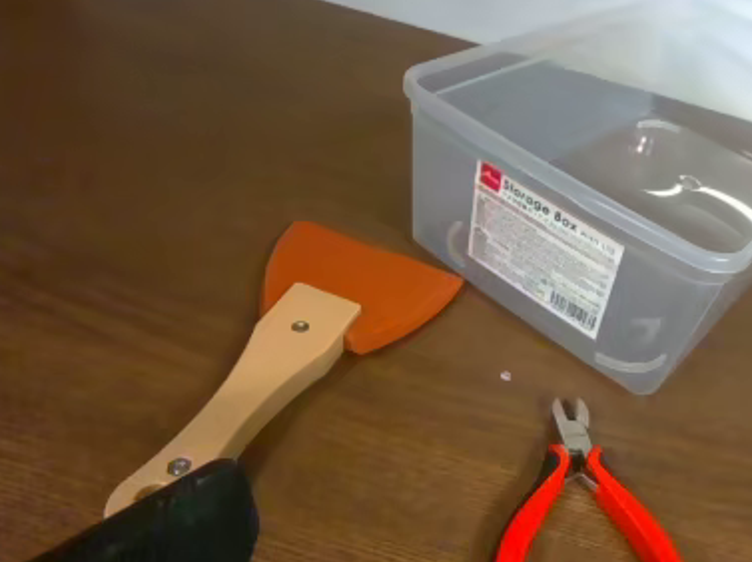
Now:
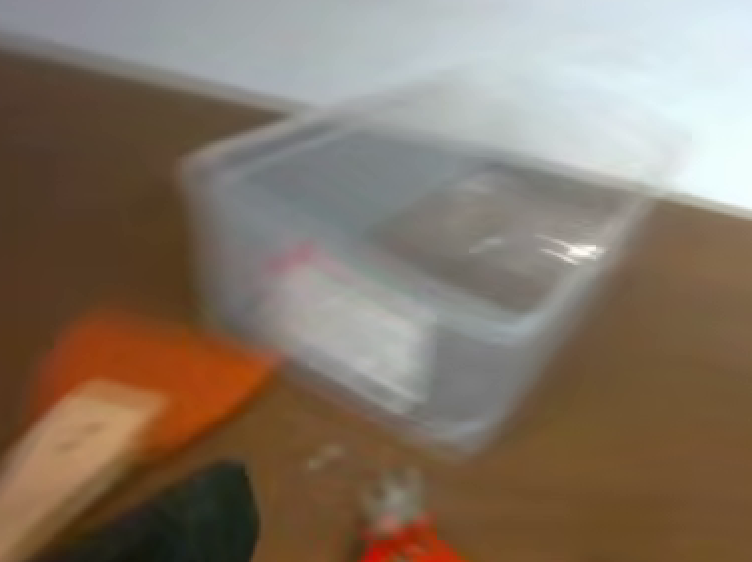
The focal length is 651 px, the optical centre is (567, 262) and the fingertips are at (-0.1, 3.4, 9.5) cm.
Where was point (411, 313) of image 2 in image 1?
[599, 245]
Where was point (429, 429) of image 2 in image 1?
[603, 363]
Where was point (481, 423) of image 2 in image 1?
[657, 361]
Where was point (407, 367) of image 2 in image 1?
[586, 300]
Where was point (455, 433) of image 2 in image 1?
[628, 369]
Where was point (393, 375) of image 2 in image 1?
[571, 307]
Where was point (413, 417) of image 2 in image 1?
[588, 349]
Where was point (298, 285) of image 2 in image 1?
[492, 208]
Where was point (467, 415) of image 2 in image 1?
[642, 352]
